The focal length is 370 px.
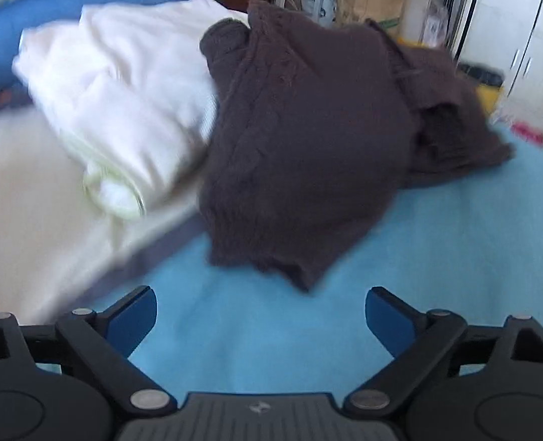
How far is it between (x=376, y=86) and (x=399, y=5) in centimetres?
142.7

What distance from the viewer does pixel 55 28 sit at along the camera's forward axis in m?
0.35

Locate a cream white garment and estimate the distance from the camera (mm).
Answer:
(123, 95), 297 mm

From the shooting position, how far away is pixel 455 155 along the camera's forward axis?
0.37 metres

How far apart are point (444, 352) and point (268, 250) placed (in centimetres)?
20.3

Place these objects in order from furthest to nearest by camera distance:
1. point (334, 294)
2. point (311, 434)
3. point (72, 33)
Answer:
point (72, 33) → point (334, 294) → point (311, 434)

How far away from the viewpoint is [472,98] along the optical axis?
38.7cm

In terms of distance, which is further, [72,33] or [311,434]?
[72,33]

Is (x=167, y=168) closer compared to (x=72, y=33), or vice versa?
(x=167, y=168)

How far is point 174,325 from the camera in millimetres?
237

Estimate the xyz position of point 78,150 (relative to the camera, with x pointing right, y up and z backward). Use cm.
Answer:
(-16.6, 6.0, -28.8)

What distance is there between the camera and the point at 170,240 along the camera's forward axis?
286 millimetres

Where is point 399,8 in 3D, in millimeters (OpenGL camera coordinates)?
(570, 925, -1390)

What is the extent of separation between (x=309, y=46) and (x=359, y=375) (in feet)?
0.86

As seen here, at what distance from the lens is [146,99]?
30.2 centimetres

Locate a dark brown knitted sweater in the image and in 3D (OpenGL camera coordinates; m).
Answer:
(301, 134), at (0.022, 0.063, -0.269)

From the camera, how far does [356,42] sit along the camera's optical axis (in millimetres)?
318

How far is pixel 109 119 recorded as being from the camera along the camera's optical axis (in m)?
0.29

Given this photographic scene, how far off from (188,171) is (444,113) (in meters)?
0.26
